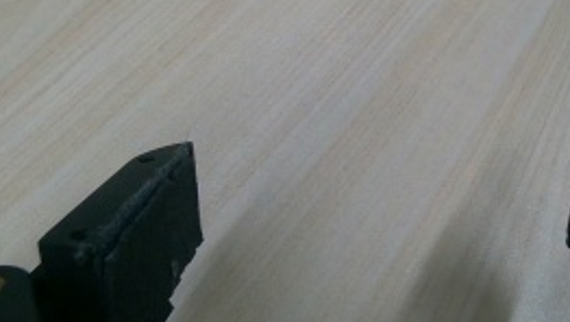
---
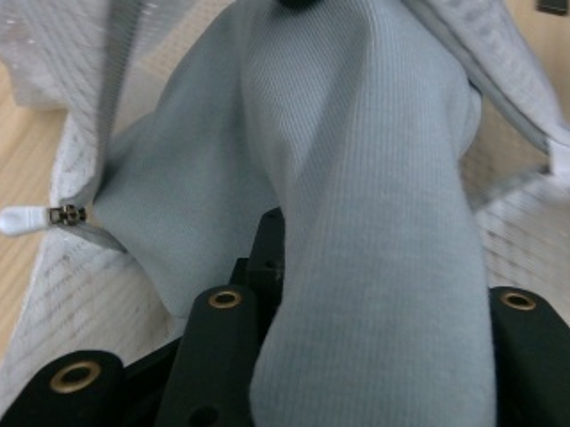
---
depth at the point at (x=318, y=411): 5 cm
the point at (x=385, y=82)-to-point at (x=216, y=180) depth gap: 5 cm
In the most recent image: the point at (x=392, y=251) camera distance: 6 cm
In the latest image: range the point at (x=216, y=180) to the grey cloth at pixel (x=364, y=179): 7 cm
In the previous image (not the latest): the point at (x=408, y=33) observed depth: 14 cm
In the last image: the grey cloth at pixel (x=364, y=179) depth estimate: 7 cm
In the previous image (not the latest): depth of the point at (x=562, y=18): 15 cm
